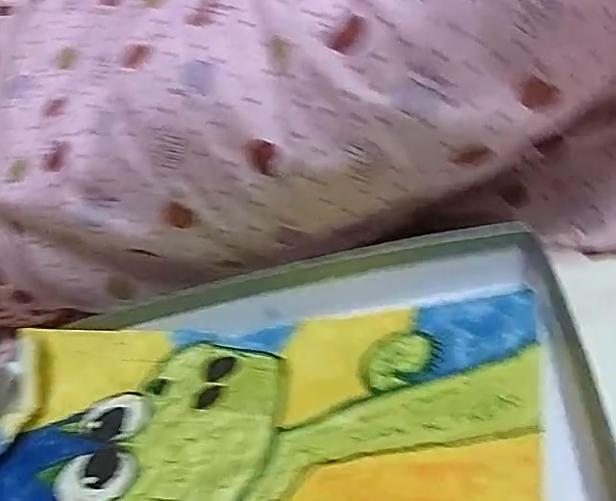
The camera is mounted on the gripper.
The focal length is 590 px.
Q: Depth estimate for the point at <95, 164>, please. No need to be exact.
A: 13in
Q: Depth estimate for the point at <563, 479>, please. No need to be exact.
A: 8in
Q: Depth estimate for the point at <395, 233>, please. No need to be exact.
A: 13in
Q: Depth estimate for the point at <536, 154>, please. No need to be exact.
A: 13in
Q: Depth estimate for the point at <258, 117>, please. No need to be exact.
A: 11in
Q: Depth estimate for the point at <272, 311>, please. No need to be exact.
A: 13in
